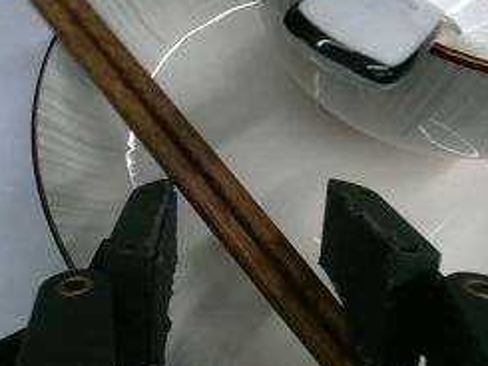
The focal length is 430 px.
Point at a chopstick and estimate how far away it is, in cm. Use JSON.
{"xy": [267, 257], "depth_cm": 9.4}
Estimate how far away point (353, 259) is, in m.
0.082
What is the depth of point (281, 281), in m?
0.090
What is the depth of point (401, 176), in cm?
13.9
